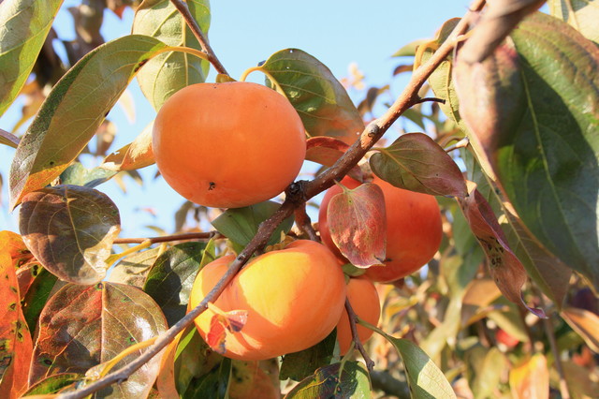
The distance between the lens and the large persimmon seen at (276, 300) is 395 mm.
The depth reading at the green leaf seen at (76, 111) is 431 mm.
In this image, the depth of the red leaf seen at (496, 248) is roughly 451 mm.
